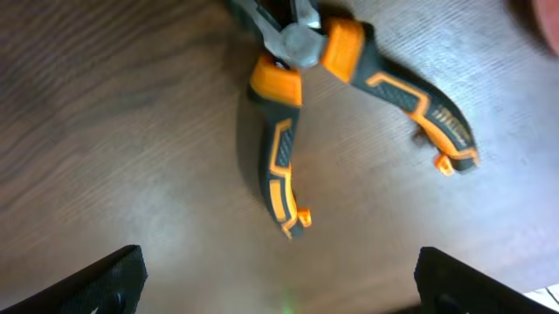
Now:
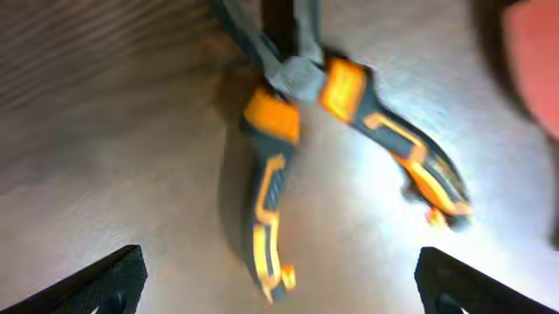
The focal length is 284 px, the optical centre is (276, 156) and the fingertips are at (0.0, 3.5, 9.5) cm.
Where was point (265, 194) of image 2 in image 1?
[276, 154]
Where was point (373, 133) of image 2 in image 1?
[375, 91]
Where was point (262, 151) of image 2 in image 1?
[269, 116]
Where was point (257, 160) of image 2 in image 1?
[266, 123]
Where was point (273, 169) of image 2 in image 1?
[281, 131]
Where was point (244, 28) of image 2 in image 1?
[239, 3]
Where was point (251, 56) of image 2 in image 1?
[250, 28]
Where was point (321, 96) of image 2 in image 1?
[322, 59]
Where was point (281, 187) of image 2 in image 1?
[291, 146]
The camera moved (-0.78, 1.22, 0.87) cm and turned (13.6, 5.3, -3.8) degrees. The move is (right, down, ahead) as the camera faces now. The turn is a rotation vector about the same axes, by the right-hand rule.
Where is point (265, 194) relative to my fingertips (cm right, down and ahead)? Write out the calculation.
Same point in image 1: (276, 154)
Lens distortion: small
Corrected for the turn = (276, 154) rotated by (-13.6, -5.3, 3.8) degrees = (247, 222)
Parallax in y = 222 − 194 = 28 px
Pixels from centre = 222 − 156 = 66 px
Depth = (focal length × move down − pixels from centre × move ahead) / parallax = (284 × 1.22 − 66 × 0.87) / 28 = (346.48 − 57.42) / 28 = 289.06 / 28 = 10.3 cm
Right of the camera = (x − centre x) × depth / focal length = (265 − 276) × 10.3 / 284 = -0.4 cm
Down from the camera = (y − centre y) × depth / focal length = (194 − 156) × 10.3 / 284 = 1.4 cm
Offset = (right, down, depth) − fingertips = (-0.4, 1.4, 10.3) − (0.0, 3.5, 9.5) = (-0.4, -2.1, 0.8) cm
If I closed now, would that point be between the fingertips? no
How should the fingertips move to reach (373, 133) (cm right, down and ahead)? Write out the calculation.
Same point in image 1: (375, 91)
Lens distortion: small
Corrected for the turn = (375, 91) rotated by (-13.6, -5.3, 3.8) degrees = (346, 166)
Parallax in y = 166 − 133 = 33 px
Pixels from centre = 166 − 156 = 10 px
Depth = (focal length × move down − pixels from centre × move ahead) / parallax = (284 × 1.22 − 10 × 0.87) / 33 = (346.48 − 8.7) / 33 = 337.78 / 33 = 10.2 cm
Right of the camera = (x − centre x) × depth / focal length = (373 − 276) × 10.2 / 284 = 3.5 cm
Down from the camera = (y − centre y) × depth / focal length = (133 − 156) × 10.2 / 284 = -0.8 cm
Offset = (right, down, depth) − fingertips = (3.5, -0.8, 10.2) − (0.0, 3.5, 9.5) = (3.5, -4.3, 0.7) cm
If I closed now, would that point be between the fingertips? no
